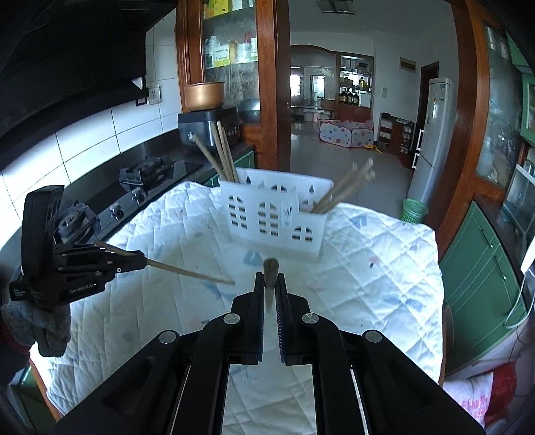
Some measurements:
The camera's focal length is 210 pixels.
Planning a pinch grasp on the white divided utensil caddy at pixel (266,209): how wide is it?
A) 186 mm B) 112 mm
-> A
Depth check: which is nearer the camera, the fridge at pixel (433,141) or the white divided utensil caddy at pixel (266,209)?
A) the fridge B) the white divided utensil caddy
-> B
depth of the basket at pixel (415,210)
A) 1505 mm B) 2974 mm
-> A
